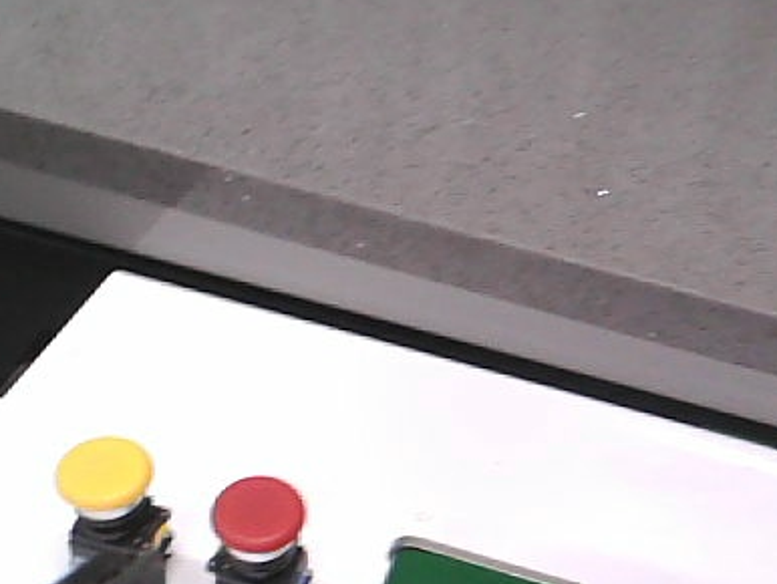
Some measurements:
**With fingers that open to 3.6 inches, is the yellow button seen at (105, 476) narrow enough for the gripper to close around it? True or false?**
True

**Is the red button seen at (256, 516) less broad than 0.86 inches? True or false?**
False

**Left or right: which way does the yellow button seen at (105, 476) travel to reach the red button seen at (256, 516) in this shot?**
right

